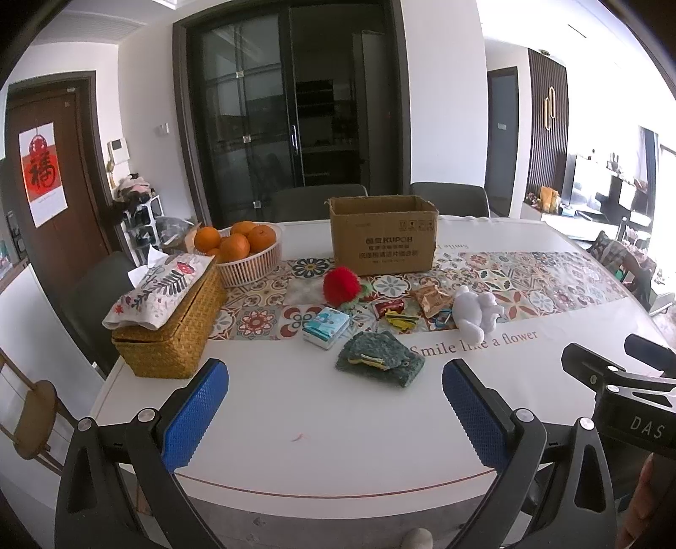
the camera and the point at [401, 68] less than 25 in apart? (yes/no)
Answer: no
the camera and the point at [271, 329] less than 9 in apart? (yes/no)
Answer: no
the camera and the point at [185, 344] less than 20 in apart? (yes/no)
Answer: yes
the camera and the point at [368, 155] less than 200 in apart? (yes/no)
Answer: yes
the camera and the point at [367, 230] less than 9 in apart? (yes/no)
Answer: no
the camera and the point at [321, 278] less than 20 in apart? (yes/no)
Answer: no
